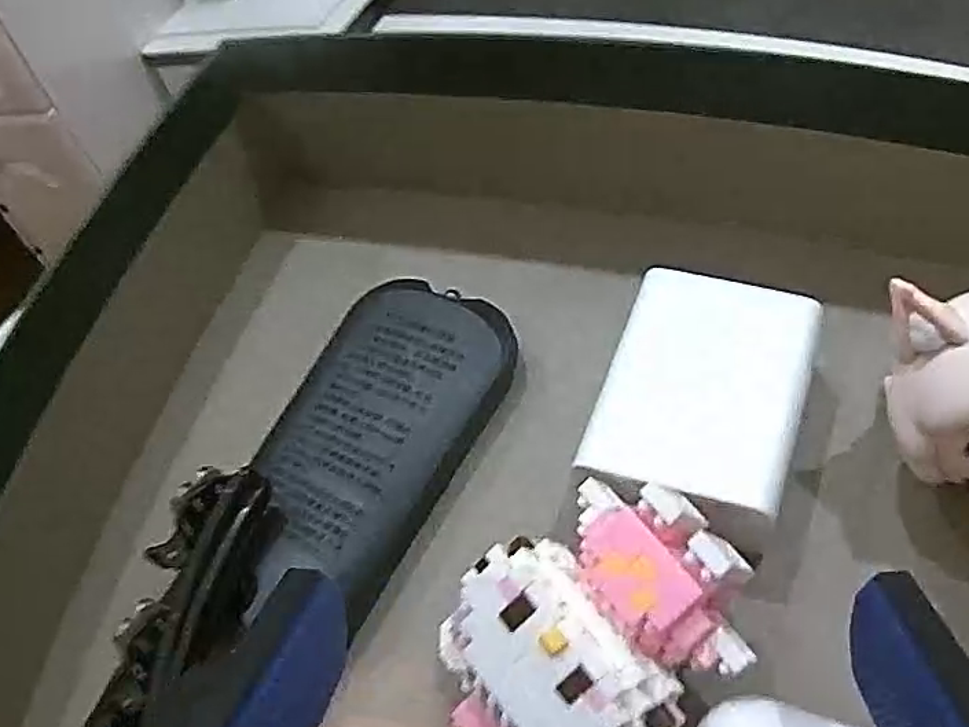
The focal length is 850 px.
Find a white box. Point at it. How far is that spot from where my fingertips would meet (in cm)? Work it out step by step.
Where the fingertips would meet: at (599, 602), depth ≈ 12.9 cm
White box: at (707, 403), depth ≈ 16.1 cm
Ahead = object depth − fingertip depth = 16.1 − 12.9 = 3.2 cm
Right of the fingertips ≈ 2.1 cm
Down from the fingertips ≈ -3.0 cm
Straight-line distance = √(ahead² + right² + down²) = √(3.2² + 2.1² + (-3.0)²) = 4.9 cm
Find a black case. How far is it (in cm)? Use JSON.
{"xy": [391, 417], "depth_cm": 18.2}
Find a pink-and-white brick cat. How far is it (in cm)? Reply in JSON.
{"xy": [590, 643], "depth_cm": 13.0}
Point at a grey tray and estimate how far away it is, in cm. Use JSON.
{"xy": [789, 197], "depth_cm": 19.4}
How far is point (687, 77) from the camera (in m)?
0.179
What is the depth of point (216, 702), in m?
0.078
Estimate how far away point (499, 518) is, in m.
0.178
